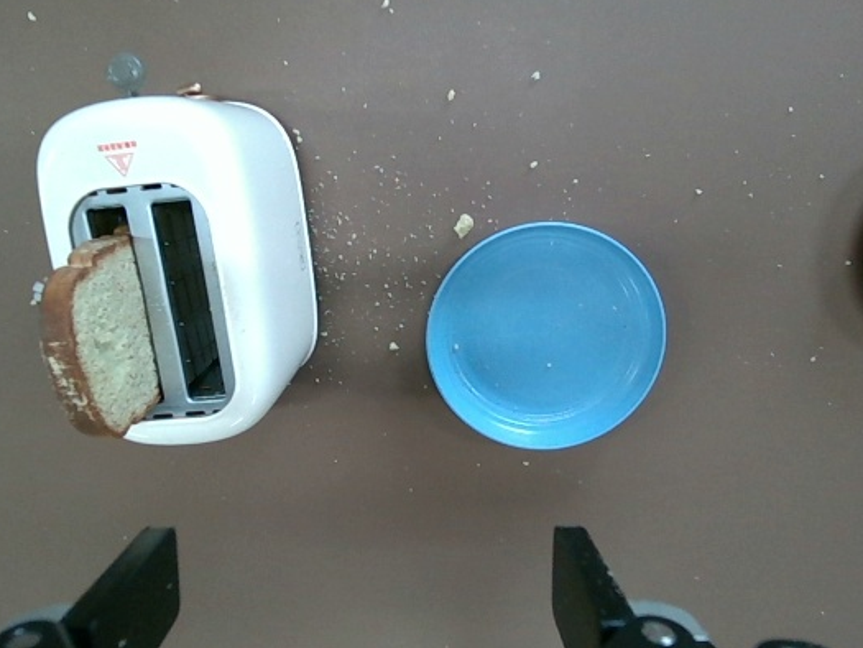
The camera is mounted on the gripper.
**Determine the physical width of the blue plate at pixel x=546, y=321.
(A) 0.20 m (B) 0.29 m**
A

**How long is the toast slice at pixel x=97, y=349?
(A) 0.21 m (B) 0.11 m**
B

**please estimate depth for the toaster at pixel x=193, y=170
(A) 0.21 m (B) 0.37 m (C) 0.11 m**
B

